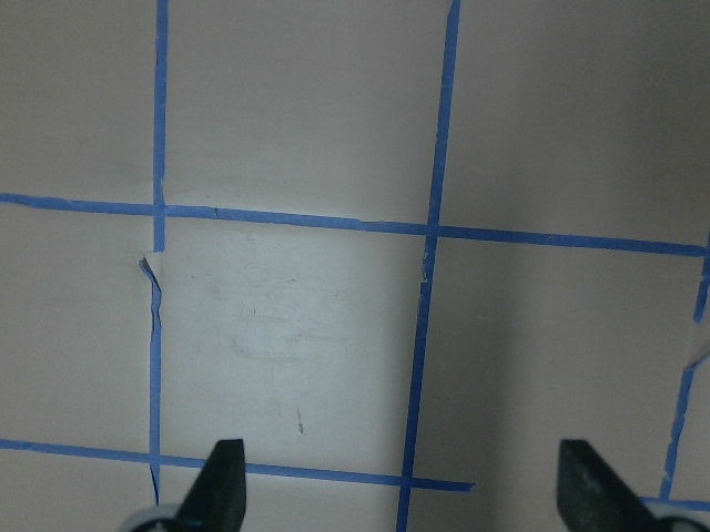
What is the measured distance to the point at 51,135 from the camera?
1.465 ft

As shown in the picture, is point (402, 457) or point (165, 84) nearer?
point (165, 84)

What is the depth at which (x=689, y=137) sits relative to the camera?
430 mm

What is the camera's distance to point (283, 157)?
0.443 metres

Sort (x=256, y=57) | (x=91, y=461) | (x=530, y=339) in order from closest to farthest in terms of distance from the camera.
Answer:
(x=256, y=57) → (x=530, y=339) → (x=91, y=461)

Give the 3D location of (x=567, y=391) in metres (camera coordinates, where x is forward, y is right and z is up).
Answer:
(0.468, 0.189, -0.116)

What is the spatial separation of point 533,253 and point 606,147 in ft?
0.349

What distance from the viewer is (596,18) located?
41.7cm

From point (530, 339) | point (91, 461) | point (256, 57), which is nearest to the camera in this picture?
point (256, 57)

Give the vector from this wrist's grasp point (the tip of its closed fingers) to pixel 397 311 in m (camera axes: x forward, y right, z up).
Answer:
(0.301, 0.022, 0.016)

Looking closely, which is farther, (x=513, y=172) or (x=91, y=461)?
(x=91, y=461)

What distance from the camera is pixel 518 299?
0.456 metres

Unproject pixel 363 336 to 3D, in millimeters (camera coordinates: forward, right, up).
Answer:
(466, 3, -65)

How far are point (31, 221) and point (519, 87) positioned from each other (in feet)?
1.452

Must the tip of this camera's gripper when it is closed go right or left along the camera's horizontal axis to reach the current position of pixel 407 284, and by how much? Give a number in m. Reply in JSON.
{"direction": "right", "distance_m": 0.031}

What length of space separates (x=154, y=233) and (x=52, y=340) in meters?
0.144

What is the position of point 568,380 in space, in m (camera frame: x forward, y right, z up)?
(0.466, 0.190, -0.105)

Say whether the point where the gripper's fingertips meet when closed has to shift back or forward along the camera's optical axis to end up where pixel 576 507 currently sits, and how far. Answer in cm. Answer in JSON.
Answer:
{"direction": "back", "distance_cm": 2.7}

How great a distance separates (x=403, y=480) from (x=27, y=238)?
0.412 meters

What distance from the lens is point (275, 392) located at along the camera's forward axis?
47.7 centimetres

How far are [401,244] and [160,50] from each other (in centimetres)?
26.2

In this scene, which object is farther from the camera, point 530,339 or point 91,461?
point 91,461

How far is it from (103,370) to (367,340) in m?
0.249

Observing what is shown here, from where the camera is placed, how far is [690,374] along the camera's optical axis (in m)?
0.462

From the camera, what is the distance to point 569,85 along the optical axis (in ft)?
1.397

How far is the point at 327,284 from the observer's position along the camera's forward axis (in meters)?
0.459

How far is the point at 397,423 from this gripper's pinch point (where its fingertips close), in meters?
0.331
